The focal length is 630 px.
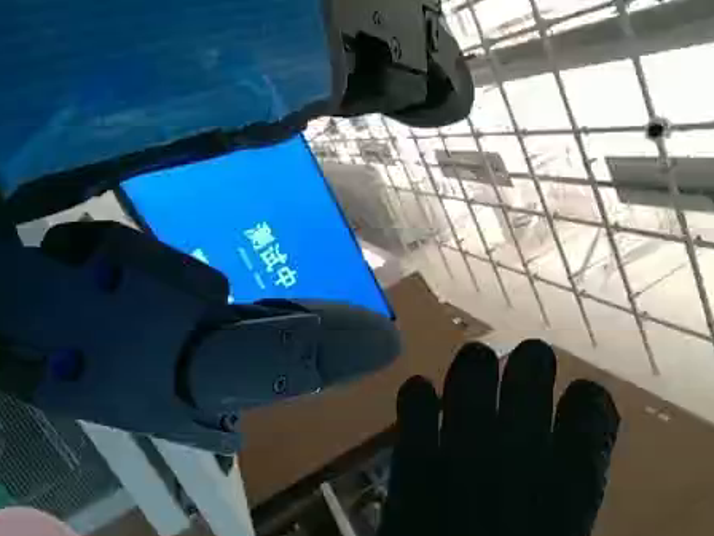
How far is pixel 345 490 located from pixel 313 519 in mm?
242

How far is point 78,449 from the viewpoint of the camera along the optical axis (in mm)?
1263

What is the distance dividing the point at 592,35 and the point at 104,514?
304.7cm

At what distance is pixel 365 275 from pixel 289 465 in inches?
95.12

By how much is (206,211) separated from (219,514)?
1.889 feet

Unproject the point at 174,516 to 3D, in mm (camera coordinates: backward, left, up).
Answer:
(-1167, 347, -472)

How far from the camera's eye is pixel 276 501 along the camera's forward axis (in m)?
3.446

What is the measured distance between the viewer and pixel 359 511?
3379 millimetres

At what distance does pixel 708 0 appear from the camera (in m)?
2.517

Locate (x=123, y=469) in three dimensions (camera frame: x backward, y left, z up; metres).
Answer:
(-1.117, 0.425, -0.367)

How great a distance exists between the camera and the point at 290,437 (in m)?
3.557

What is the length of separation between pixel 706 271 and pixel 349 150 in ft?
10.017

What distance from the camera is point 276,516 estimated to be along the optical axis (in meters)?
3.391

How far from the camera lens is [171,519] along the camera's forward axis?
1.166 m

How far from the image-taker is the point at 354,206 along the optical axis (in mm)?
5527

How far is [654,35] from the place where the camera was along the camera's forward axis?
2824mm

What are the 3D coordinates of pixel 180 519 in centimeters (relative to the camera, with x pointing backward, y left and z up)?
(-117.3, 33.7, -48.0)
